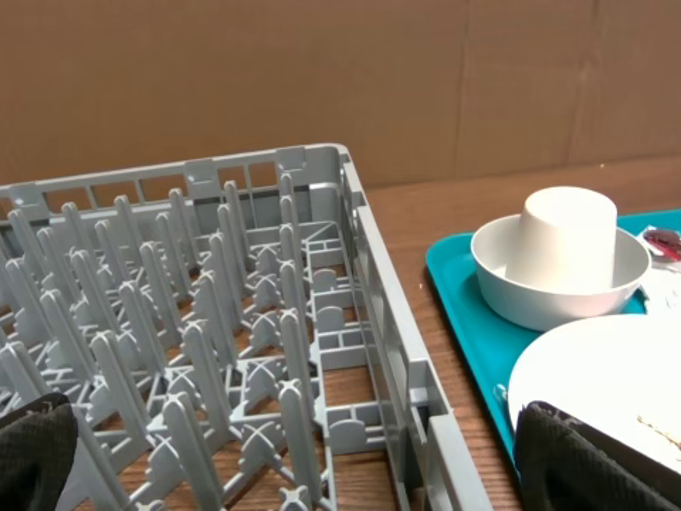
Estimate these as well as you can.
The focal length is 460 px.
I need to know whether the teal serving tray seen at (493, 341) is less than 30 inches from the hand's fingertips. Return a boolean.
True
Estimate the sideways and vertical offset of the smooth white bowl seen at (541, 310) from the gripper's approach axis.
Right by 6.6 inches; down by 3.9 inches
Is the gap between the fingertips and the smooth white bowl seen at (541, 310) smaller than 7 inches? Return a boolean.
False
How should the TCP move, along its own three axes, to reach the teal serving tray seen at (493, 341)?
Right by 5.6 inches; down by 5.1 inches; forward by 8.0 inches
